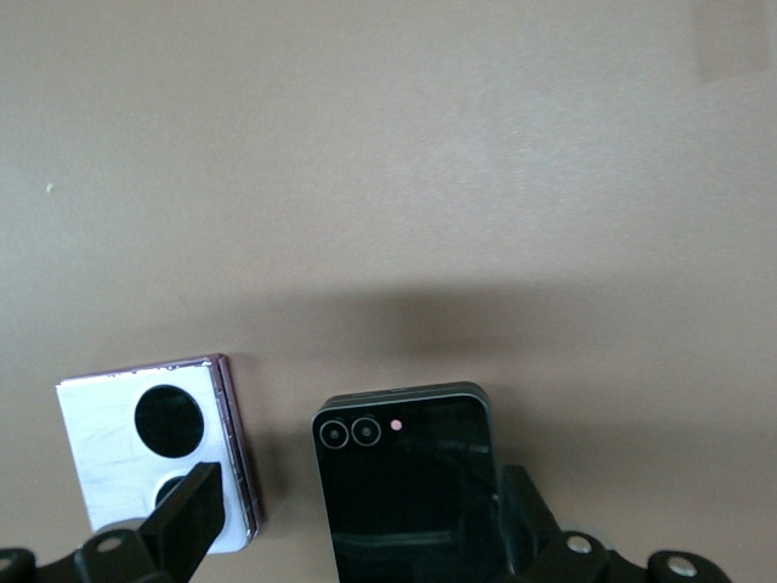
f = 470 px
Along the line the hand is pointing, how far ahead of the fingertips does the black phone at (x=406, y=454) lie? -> Approximately 2.2 cm.
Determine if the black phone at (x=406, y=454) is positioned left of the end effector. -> No
